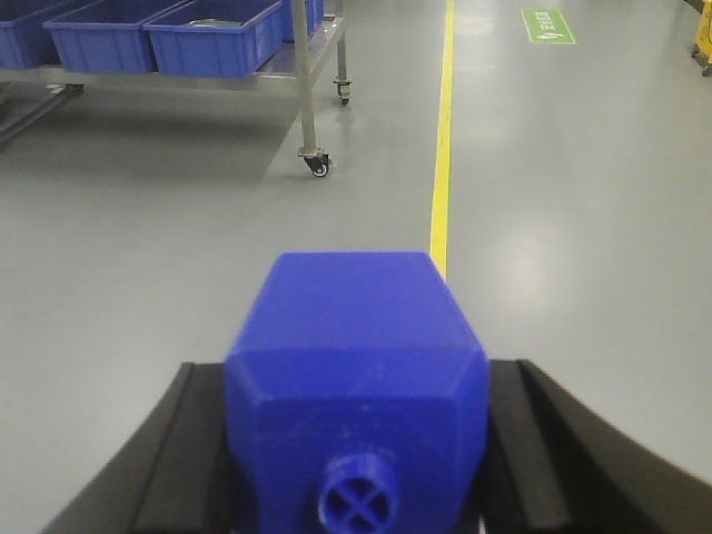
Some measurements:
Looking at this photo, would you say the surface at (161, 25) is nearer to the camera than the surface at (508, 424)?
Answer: nope
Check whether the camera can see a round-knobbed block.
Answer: yep
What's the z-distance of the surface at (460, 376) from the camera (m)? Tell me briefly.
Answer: Somewhere near 0.085 metres.
